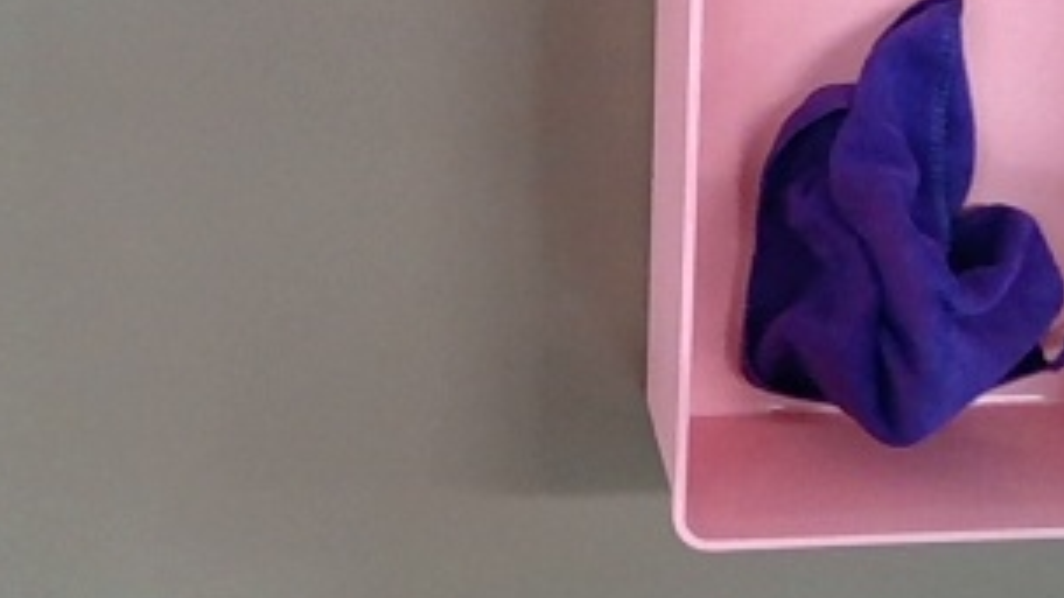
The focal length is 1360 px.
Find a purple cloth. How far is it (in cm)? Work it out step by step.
Pixel: (901, 295)
Edge pixels: (807, 98), (971, 395)
Span in pixels = √((971 − 807)² + (395 − 98)²) = 339 px
True span ≈ 13.2 cm
Distance from the camera = focal length × true span / span in pixels = 1360 × 13.2 / 339 = 53.0 cm
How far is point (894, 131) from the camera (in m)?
0.535
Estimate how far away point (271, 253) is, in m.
0.588
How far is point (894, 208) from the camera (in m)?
0.514
